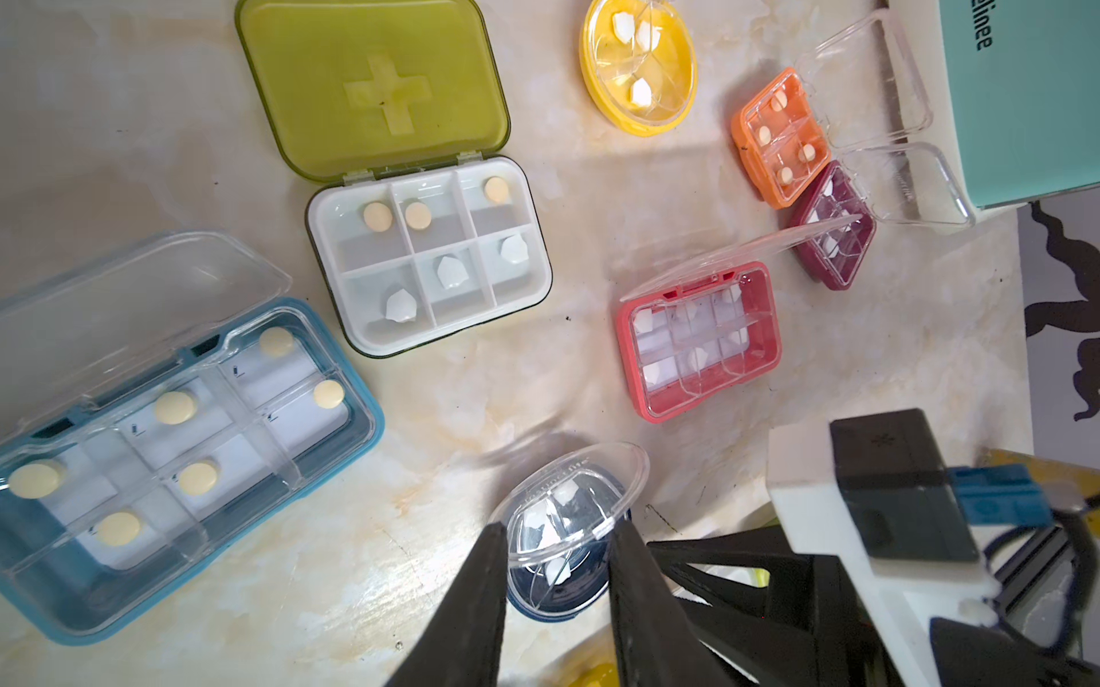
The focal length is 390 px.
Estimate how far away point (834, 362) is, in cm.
30.0
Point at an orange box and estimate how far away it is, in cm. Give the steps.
Position in the image: (792, 125)
Opposite edges: (759, 93), (802, 192)
Size in pixels = sqrt((802 - 759)^2 + (192 - 93)^2) = 108 px
Physical size ≈ 6.7 cm
Distance = focal length * physical size / size in pixels = 390 * 6.7 / 108 = 24.2 cm
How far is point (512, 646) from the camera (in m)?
0.199
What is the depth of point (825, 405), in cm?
29.7
